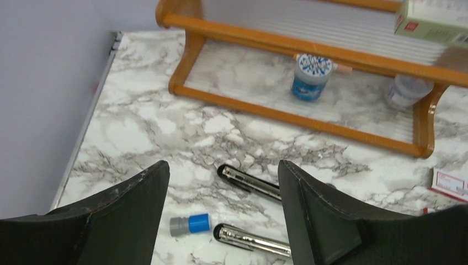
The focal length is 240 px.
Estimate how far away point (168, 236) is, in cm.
38.6
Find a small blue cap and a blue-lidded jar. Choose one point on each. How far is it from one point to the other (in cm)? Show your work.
Small blue cap: at (198, 221), depth ≈ 37.1 cm
Blue-lidded jar: at (314, 66), depth ≈ 42.0 cm
Gap across the image ≈ 32.1 cm
Depth gap = 42.0 - 37.1 = 4.9 cm
Distance = √(gap across the image² + depth gap²) = √(32.1² + 4.9²) = 32.5 cm
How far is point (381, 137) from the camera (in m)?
0.43
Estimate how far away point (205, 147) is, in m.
0.45
